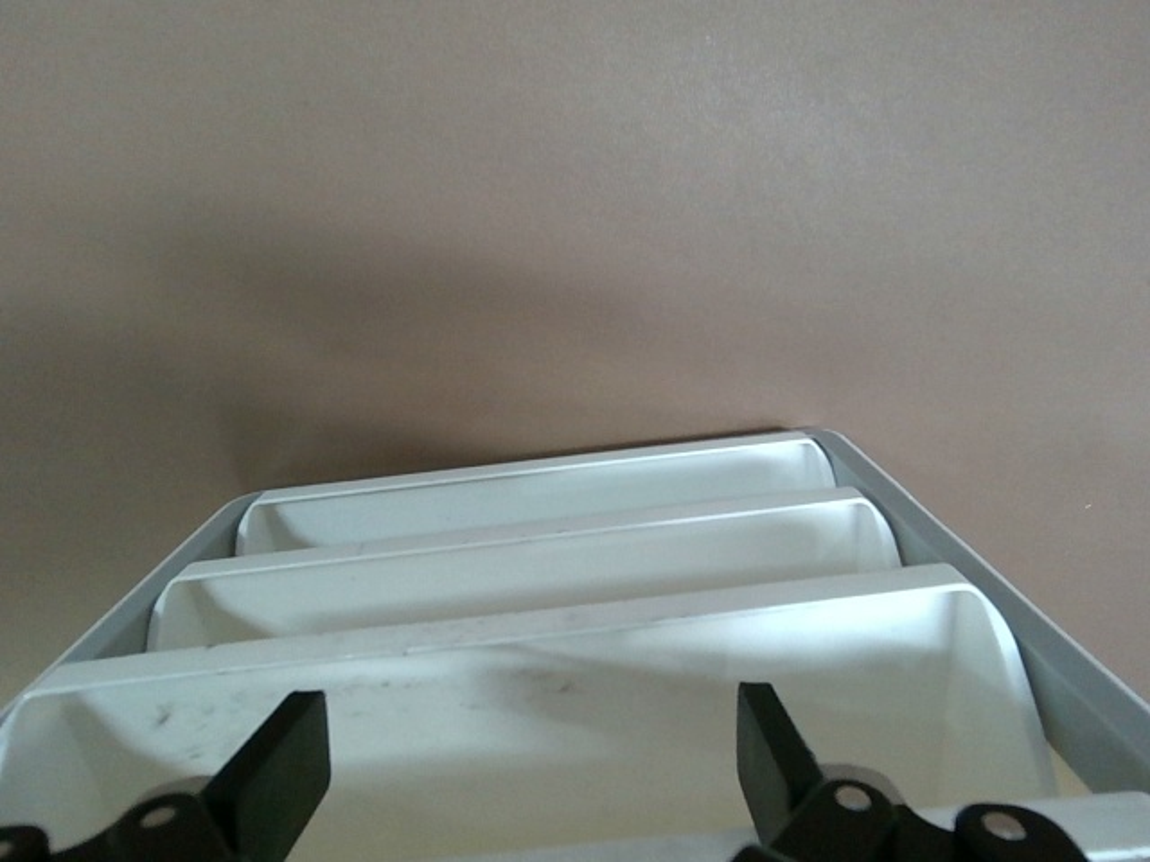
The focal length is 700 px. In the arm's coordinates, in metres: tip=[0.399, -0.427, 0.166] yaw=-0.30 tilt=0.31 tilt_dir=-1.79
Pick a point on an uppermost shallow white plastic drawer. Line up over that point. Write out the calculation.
Uppermost shallow white plastic drawer: at (577, 485)
Going straight down, the gripper lands at: (538, 655)
Gap right in the picture ≈ 0.013 m
Gap up in the picture ≈ -0.019 m (measured parallel to the ground, though from here the point appears above the landing spot)
Picture right, in the arm's axes = (cos(yaw), sin(yaw)) = (cos(-0.30), sin(-0.30)) = (0.955, -0.296)
Picture up, in the arm's axes = (-sin(yaw), cos(yaw)) = (0.296, 0.955)
Move = gap right · picture right + gap up · picture up = 0.013 · (0.955, -0.296) + (-0.019) · (0.296, 0.955) = (0.007, -0.022) m
Goal = tip + move = (0.399, -0.427) + (0.007, -0.022) = (0.406, -0.449) m
Length of the move = √(0.007² + (-0.022)²) = 0.023 m
Lined up before the move (within 0.02 m)? 0.023 ≥ 0.02, so no
